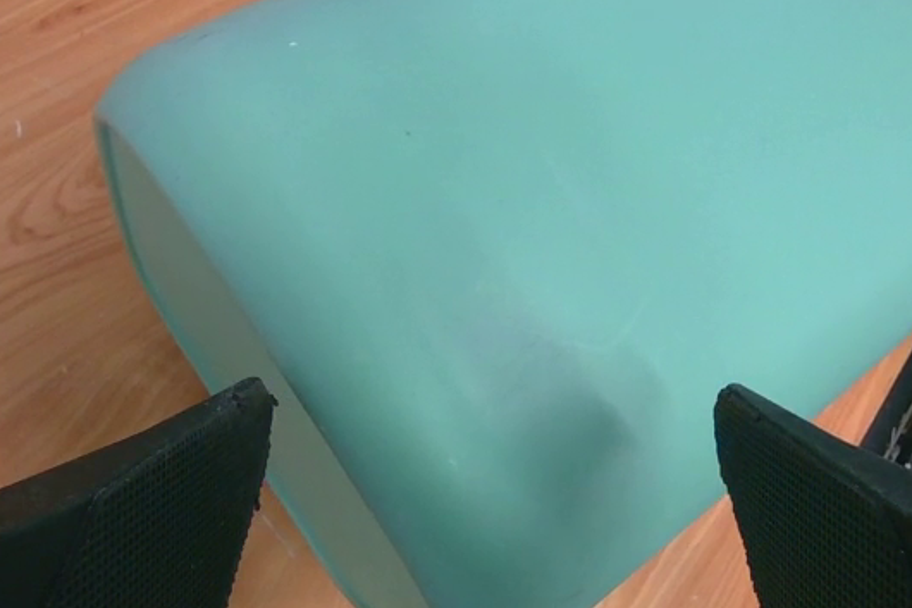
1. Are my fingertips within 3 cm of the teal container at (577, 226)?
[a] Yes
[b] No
[b] No
